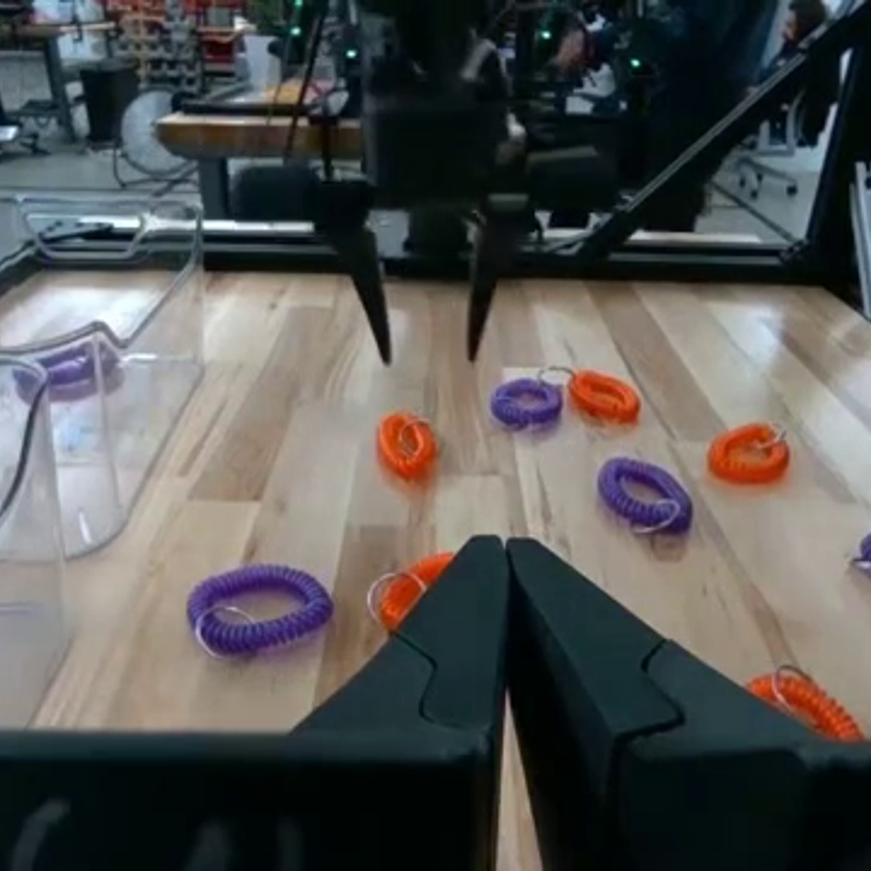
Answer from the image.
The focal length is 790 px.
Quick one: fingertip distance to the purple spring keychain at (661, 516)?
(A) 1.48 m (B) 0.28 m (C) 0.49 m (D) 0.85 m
B
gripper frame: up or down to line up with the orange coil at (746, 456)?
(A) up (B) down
B
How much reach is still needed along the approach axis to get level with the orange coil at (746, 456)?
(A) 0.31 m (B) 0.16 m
A
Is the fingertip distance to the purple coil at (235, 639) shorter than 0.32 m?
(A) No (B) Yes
B
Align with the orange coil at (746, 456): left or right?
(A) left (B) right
B
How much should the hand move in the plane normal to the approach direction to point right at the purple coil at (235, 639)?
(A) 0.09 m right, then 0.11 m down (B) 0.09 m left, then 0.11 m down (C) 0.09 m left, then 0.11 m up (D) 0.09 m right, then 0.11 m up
B
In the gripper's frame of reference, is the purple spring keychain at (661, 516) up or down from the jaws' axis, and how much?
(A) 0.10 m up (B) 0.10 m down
B
